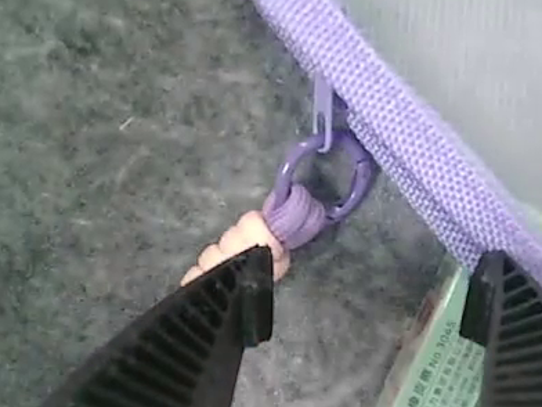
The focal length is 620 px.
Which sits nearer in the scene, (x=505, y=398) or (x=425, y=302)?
(x=505, y=398)

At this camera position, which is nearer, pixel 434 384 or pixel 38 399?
pixel 434 384

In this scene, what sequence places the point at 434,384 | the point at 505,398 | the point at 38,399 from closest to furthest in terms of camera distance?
the point at 505,398 → the point at 434,384 → the point at 38,399

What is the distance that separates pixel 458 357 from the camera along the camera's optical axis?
0.129m

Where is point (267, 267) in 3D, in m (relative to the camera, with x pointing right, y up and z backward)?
(-0.001, -0.013, -0.124)

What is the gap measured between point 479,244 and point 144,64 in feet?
0.268

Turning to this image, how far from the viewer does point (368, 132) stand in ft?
0.427

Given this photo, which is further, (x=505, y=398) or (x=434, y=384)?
(x=434, y=384)

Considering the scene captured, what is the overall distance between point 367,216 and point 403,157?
0.076ft

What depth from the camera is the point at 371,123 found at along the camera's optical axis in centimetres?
12.1

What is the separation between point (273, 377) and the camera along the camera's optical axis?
148 mm

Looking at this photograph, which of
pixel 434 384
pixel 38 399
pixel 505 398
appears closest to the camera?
pixel 505 398

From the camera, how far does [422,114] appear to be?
0.118 m

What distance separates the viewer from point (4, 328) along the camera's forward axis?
150 millimetres

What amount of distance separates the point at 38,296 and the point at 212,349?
6.3 cm

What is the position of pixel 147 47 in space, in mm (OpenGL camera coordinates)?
(-27, 34, -138)

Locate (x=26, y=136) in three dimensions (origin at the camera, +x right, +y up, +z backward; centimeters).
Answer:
(-5.4, 1.5, -14.3)

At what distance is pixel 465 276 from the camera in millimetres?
130

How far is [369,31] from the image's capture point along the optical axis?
0.134 m

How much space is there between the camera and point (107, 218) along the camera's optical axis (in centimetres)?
14.5

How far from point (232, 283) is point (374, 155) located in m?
0.041

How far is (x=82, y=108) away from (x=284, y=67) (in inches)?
1.80

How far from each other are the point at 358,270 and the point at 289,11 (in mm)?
60
